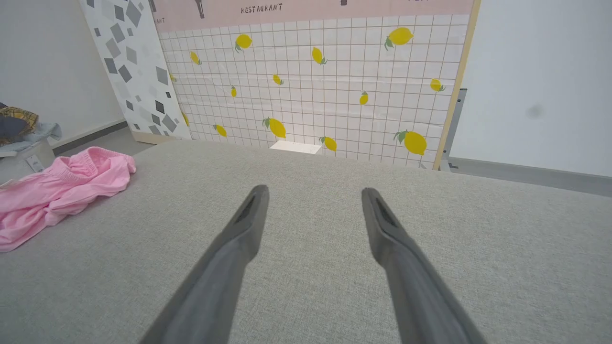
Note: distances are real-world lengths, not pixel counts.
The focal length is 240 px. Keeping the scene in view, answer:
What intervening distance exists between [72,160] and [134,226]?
21.0cm

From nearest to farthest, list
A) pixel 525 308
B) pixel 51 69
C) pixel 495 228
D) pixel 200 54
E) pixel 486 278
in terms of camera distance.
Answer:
pixel 525 308
pixel 486 278
pixel 495 228
pixel 200 54
pixel 51 69

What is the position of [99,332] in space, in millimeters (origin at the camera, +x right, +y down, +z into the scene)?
(-199, 155, 216)

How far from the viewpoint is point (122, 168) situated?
0.407 metres

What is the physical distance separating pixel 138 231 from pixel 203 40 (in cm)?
94.1

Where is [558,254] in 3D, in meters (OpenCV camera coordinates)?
(0.274, 0.092, 0.246)

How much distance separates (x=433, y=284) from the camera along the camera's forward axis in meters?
0.063

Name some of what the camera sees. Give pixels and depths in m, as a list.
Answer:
- garment (57, 191): 0.349 m

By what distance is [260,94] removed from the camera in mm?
1012

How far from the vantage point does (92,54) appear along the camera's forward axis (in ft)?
5.091

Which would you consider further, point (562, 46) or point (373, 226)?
point (562, 46)

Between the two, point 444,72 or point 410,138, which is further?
point 410,138

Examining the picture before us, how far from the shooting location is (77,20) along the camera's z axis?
1443 millimetres

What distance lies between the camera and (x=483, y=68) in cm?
82.4

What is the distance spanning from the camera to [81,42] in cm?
149.0

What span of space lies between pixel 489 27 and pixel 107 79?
2247mm

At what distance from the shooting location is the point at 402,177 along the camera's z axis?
39.7 cm

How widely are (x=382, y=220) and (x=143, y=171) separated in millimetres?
516
